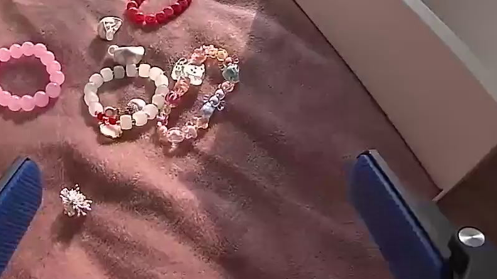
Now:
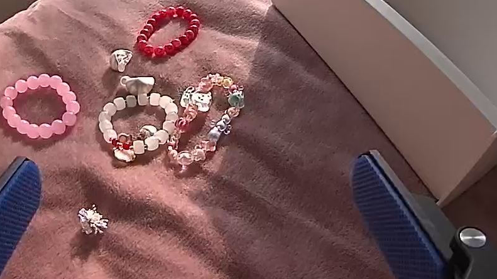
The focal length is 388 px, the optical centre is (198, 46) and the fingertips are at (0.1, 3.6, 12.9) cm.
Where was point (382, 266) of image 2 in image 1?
[381, 260]
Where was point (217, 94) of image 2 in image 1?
[211, 67]
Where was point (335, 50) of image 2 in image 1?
[336, 25]
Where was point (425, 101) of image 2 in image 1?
[434, 85]
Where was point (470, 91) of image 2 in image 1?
[485, 77]
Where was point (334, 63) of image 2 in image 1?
[335, 38]
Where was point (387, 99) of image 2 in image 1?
[392, 80]
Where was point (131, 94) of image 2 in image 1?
[119, 65]
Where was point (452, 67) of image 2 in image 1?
[465, 49]
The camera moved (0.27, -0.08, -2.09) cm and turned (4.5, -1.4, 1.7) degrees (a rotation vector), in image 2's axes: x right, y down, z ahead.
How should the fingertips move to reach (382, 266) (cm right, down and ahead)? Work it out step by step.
Match in image 1: (381, 260)
Lens distortion: too large to triangulate
Estimated depth ≈ 19.6 cm
Right of the camera ≈ 11.7 cm
Down from the camera ≈ 14.0 cm
From the fingertips = (right, down, depth) − fingertips = (11.7, 14.0, 19.6) − (0.1, 3.6, 12.9) = (11.6, 10.4, 6.7) cm
Is that point where the fingertips would close? no
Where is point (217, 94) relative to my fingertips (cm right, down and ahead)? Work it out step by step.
Match in image 1: (211, 67)
Lens distortion: small
With the camera's turn undone = (211, 67) rotated by (-4.5, 1.4, -1.7) degrees = (222, 97)
Disparity in x = 222 − 217 = 5 px, too small to triangulate
Estimated depth ≈ 32.8 cm
Right of the camera = (x − centre x) × depth ÷ focal length = (217 − 198) × 32.8 ÷ 388 = 1.6 cm
Down from the camera = (y − centre y) × depth ÷ focal length = (94 − 46) × 32.8 ÷ 388 = 4.1 cm
From the fingertips = (right, down, depth) − fingertips = (1.6, 4.1, 32.8) − (0.1, 3.6, 12.9) = (1.5, 0.5, 19.9) cm
Is that point where the fingertips would close? no
